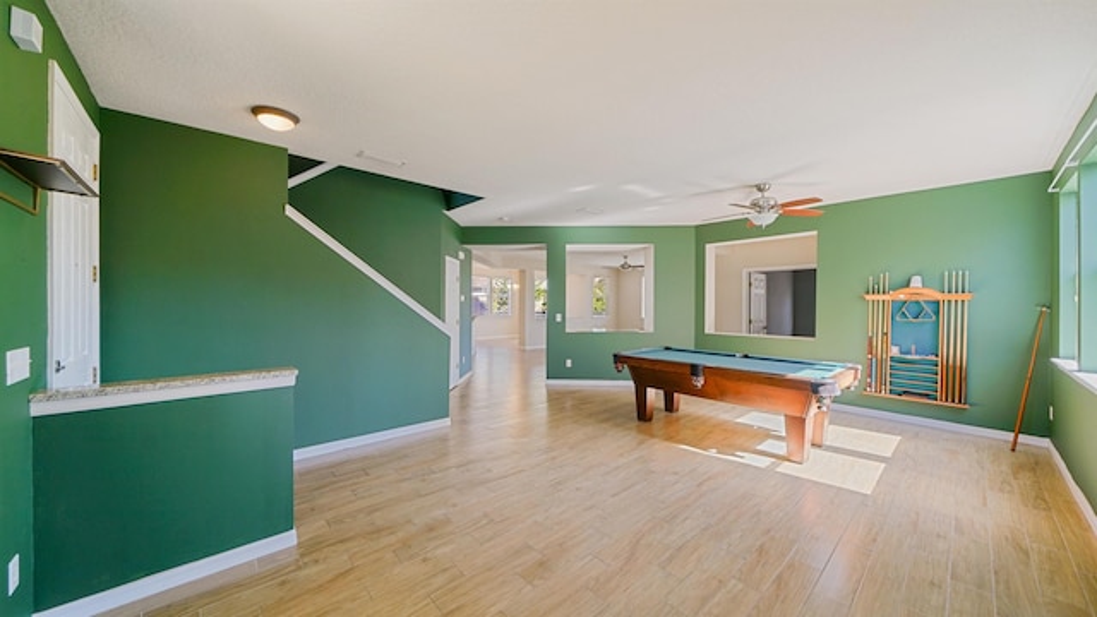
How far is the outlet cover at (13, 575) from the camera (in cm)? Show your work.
Edge pixels: (13, 555), (13, 594)
Real size ≈ 14.4 cm
Size in the image = 594 - 555 = 39 px
Focal length ≈ 420 px
Distance = focal length * real size / size in the image = 420 * 14.4 / 39 = 155.1 cm
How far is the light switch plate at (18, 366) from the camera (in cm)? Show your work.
Edge pixels: (18, 348), (18, 383)
Real size ≈ 13.1 cm
Size in the image = 383 - 348 = 35 px
Distance = focal length * real size / size in the image = 420 * 13.1 / 35 = 157.2 cm
